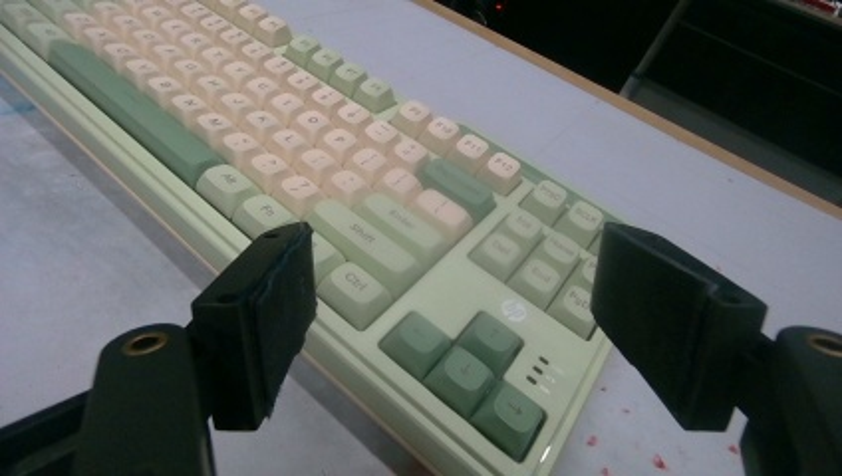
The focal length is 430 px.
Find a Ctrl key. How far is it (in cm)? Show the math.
Position in the image: (348, 290)
Endpoints: (332, 273), (375, 316)
Size in the image = sqrt((375 - 332)**2 + (316 - 273)**2) = 61 px
Real size ~ 2.2 cm
Depth = focal length * real size / size in the image = 430 * 2.2 / 61 = 15.5 cm
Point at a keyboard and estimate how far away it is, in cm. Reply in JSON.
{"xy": [255, 135], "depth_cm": 20.1}
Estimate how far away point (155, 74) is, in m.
0.212
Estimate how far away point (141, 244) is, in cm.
17.5
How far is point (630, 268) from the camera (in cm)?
8.8
